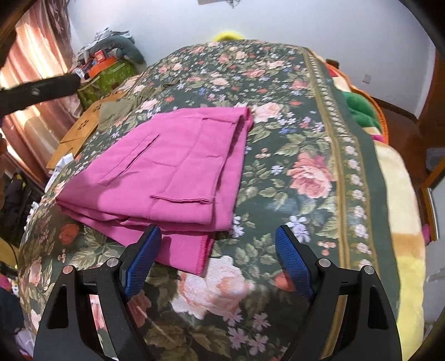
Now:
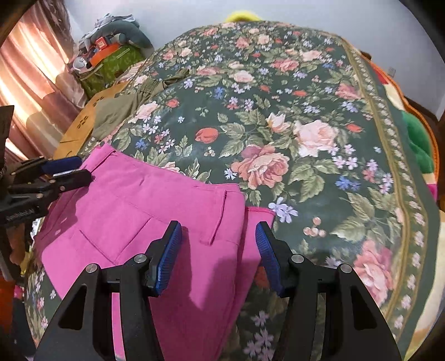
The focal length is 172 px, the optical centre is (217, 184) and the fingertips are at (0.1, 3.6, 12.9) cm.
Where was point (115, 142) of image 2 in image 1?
[124, 125]
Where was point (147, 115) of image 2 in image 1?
[150, 107]
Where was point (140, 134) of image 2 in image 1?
[144, 119]
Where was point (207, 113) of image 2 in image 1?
[193, 103]
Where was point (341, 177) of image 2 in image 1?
[282, 128]
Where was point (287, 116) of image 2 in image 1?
[249, 103]
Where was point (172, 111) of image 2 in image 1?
[168, 104]
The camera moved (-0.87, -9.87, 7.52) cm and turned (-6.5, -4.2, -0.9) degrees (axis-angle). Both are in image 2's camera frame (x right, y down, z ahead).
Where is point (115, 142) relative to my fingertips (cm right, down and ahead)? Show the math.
Same point in image 1: (124, 125)
Lens distortion: too large to triangulate
Depth by eye ≈ 23.8 cm
Right of the camera ≈ -16.5 cm
Down from the camera ≈ -6.8 cm
From the fingertips = (right, down, depth) - fingertips = (-16.5, -6.8, 23.8) - (0.1, 3.6, 12.9) = (-16.6, -10.4, 10.9) cm
Is that point where the fingertips would close? no
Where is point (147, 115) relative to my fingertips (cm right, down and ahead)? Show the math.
Same point in image 1: (150, 107)
Lens distortion: too large to triangulate
Depth by eye ≈ 24.3 cm
Right of the camera ≈ -11.1 cm
Down from the camera ≈ -11.1 cm
From the fingertips = (right, down, depth) - fingertips = (-11.1, -11.1, 24.3) - (0.1, 3.6, 12.9) = (-11.2, -14.7, 11.4) cm
Is that point where the fingertips would close? no
